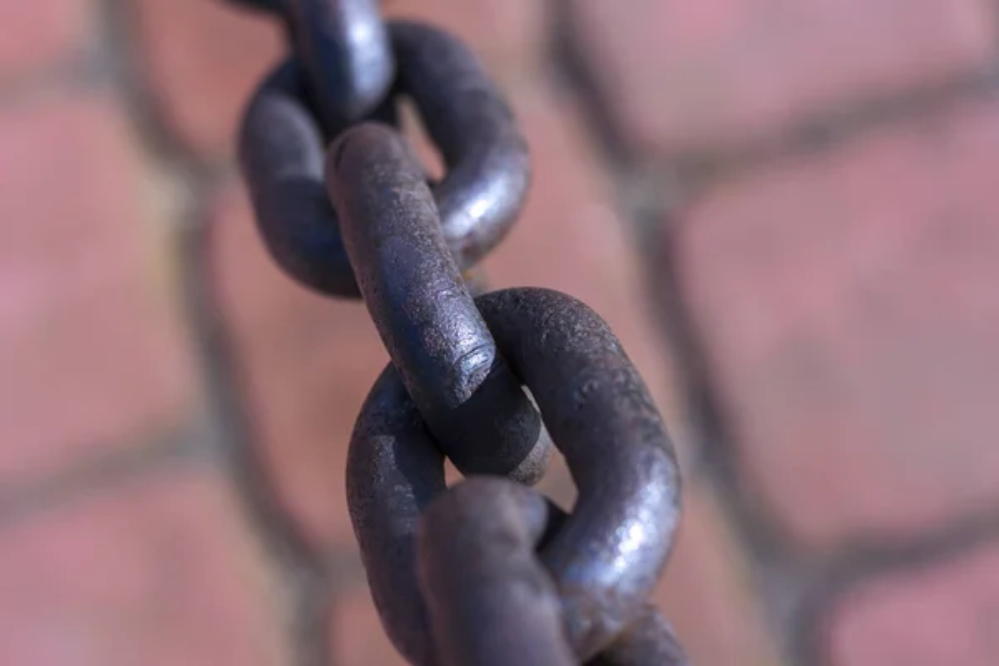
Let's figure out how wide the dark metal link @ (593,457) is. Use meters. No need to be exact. 0.04 meters
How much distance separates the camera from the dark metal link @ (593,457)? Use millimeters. 229 millimeters
